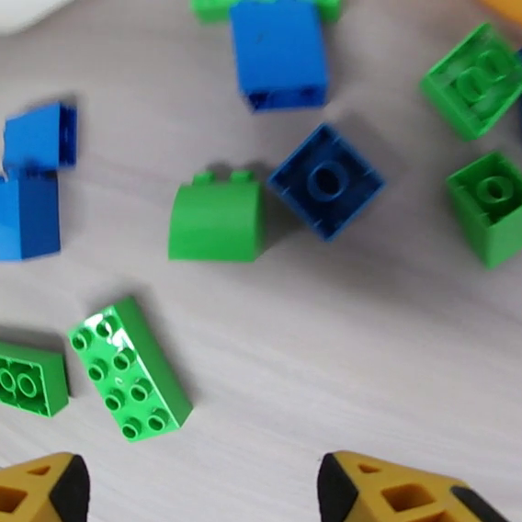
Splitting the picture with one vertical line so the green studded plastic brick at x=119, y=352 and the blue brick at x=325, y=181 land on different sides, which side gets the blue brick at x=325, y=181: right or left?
right

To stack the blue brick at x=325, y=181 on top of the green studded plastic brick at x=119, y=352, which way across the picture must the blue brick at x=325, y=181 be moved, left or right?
left

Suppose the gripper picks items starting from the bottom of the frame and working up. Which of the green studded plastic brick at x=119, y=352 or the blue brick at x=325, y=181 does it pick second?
the blue brick

